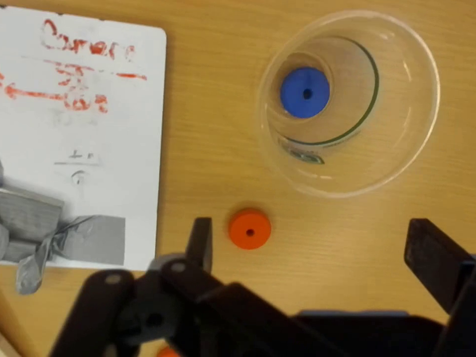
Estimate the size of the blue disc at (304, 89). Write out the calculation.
Physical size ≈ 3.7 cm
Opposite edges: (304, 67), (304, 118)
Size in the image = 118 − 67 = 51 px
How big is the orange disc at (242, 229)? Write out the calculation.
Physical size ≈ 3.6 cm
Opposite edges: (228, 229), (270, 229)
Size in the image = 270 − 228 = 42 px
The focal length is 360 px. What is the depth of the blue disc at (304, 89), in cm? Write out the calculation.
Distance = focal length × physical size ÷ size in the image = 360 × 3.7 ÷ 51 = 26.1 cm
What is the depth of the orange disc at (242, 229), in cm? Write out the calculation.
Distance = focal length × physical size ÷ size in the image = 360 × 3.6 ÷ 42 = 30.9 cm
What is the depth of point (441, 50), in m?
0.279
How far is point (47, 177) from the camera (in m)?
0.283
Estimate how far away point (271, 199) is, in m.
0.312
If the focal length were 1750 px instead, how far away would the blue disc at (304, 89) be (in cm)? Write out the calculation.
Distance = focal length × physical size ÷ size in the image = 1750 × 3.7 ÷ 51 = 127.0 cm
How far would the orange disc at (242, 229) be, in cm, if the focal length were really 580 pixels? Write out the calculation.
Distance = focal length × physical size ÷ size in the image = 580 × 3.6 ÷ 42 = 49.7 cm
